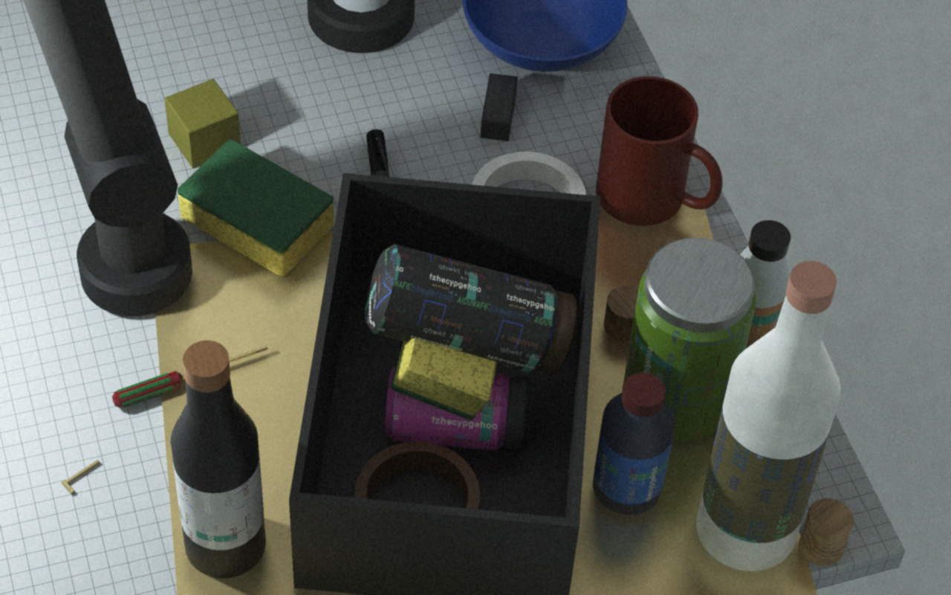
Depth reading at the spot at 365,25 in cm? around 184cm
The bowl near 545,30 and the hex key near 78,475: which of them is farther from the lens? the bowl
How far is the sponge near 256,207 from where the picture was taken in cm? around 170cm
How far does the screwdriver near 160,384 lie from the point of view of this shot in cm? around 161cm
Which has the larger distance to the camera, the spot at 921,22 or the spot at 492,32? the spot at 921,22
